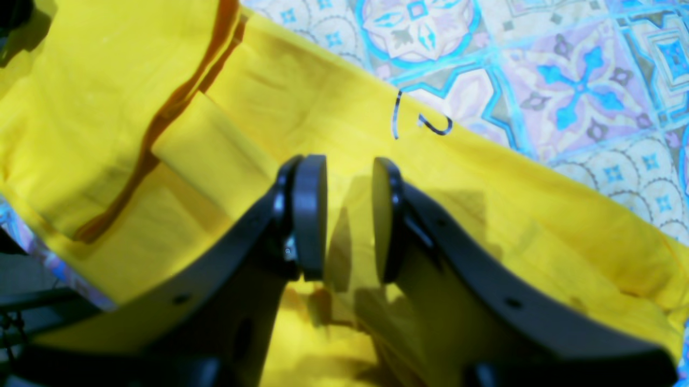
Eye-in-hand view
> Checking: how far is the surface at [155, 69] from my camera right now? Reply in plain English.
0.189 meters or so.
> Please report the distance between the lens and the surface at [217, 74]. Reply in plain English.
That's 0.201 meters.
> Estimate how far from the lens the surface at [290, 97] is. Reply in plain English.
0.198 meters, roughly.
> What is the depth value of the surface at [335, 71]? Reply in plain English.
It's about 0.199 meters away.
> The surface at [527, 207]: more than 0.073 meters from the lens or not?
yes
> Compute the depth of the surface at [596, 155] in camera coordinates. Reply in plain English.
The camera is 0.190 meters from the surface at [596, 155].
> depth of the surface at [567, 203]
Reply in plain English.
Maybe 0.181 meters.
